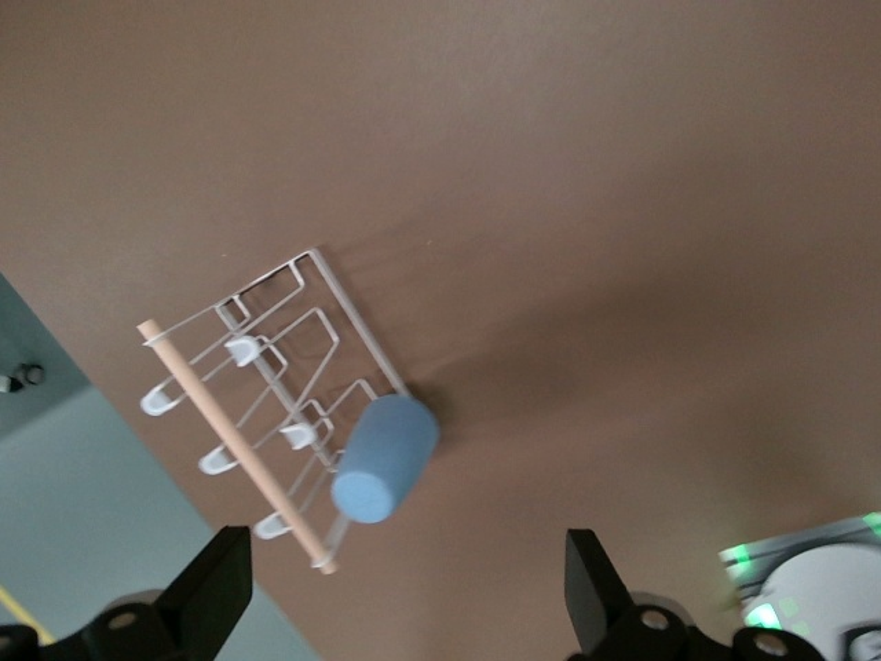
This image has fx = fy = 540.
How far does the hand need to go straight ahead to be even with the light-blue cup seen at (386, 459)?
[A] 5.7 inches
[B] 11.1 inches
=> [B] 11.1 inches
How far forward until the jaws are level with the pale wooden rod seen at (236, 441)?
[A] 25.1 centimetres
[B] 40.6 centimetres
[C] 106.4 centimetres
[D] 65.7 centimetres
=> [A] 25.1 centimetres
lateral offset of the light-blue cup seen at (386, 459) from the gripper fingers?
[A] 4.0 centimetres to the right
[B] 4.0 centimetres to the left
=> [B] 4.0 centimetres to the left
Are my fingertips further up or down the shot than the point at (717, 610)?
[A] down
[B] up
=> [B] up
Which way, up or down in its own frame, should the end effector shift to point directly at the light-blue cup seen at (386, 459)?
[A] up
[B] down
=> [B] down
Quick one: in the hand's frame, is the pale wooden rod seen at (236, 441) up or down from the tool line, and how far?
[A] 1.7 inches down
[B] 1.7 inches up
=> [A] 1.7 inches down
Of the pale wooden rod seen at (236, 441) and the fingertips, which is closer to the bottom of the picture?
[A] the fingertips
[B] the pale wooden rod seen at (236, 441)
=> [A] the fingertips
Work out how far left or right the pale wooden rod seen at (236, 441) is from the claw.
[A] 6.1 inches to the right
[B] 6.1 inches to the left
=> [B] 6.1 inches to the left
